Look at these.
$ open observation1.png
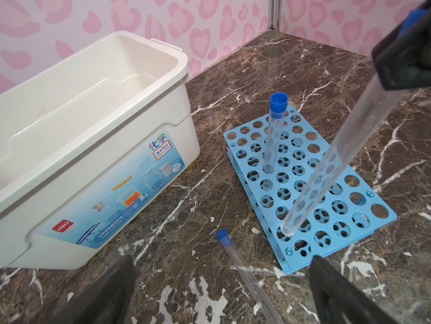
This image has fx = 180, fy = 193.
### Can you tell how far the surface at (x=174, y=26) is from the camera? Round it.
46 cm

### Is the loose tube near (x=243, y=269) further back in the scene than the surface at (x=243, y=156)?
No

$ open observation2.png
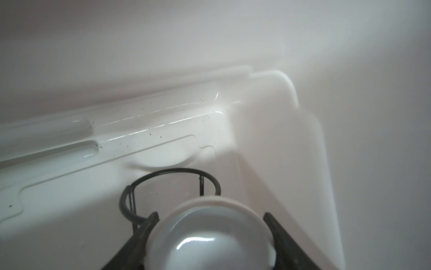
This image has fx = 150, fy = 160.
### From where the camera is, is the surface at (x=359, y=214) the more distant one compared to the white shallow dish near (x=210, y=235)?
Yes

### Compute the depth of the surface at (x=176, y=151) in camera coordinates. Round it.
19 cm

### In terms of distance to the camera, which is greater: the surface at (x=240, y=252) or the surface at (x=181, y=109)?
The surface at (x=181, y=109)

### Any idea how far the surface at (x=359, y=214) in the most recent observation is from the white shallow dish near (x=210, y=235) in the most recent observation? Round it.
10 cm

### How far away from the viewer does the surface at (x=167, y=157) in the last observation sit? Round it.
18 cm

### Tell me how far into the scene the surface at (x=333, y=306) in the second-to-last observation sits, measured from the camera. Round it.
7 cm

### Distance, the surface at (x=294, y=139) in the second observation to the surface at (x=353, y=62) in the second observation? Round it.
6 cm

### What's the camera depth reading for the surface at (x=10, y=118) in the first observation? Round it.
30 cm

